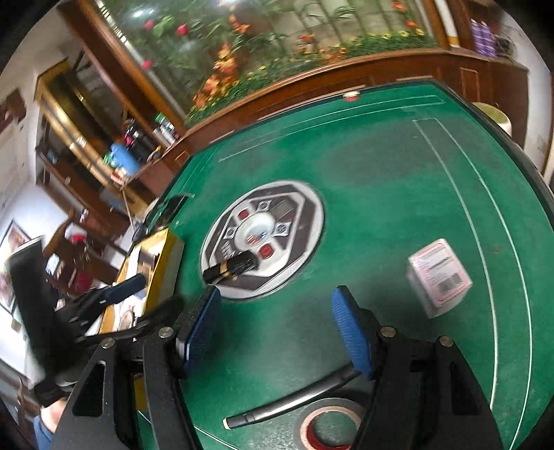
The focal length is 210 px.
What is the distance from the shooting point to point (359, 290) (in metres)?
0.174

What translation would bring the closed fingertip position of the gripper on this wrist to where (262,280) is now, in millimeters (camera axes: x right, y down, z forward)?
(-16, 16, 101)

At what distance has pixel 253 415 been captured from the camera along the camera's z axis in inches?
5.08

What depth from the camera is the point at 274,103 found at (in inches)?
41.71

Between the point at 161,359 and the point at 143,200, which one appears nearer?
the point at 161,359

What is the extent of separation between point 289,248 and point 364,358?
178 millimetres

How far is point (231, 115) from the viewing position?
3.806ft

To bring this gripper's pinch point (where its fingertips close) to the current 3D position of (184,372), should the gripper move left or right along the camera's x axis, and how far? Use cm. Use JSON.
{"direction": "left", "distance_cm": 3.4}

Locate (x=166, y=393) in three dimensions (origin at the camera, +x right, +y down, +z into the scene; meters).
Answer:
(-0.032, 0.046, 0.042)

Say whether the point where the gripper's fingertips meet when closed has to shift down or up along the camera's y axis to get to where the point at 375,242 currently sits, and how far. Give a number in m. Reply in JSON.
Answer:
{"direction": "up", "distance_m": 0.027}

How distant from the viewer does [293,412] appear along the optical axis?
0.130 meters

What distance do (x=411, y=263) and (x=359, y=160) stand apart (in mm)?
191

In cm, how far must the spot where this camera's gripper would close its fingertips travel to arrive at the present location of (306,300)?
7.5

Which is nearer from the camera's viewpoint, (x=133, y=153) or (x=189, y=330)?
(x=189, y=330)

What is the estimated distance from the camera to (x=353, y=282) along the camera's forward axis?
7.13 inches

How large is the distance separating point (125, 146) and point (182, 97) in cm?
73.7

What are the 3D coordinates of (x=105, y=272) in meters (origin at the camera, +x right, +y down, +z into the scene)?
(-0.800, 0.183, 0.752)

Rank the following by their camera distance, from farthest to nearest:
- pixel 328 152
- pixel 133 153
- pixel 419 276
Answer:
pixel 133 153
pixel 328 152
pixel 419 276

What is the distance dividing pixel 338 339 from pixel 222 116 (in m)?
1.360

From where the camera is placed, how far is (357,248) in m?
0.200

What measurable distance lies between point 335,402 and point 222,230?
0.277 meters

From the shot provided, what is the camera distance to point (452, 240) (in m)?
0.149

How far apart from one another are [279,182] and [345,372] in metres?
0.276

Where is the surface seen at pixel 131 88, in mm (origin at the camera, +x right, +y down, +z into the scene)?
(-1109, -1110, 1052)

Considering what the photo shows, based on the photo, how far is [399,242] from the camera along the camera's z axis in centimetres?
18.0

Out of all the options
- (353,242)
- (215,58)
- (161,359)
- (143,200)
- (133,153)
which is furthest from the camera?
(143,200)

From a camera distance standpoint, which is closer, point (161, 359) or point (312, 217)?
point (161, 359)
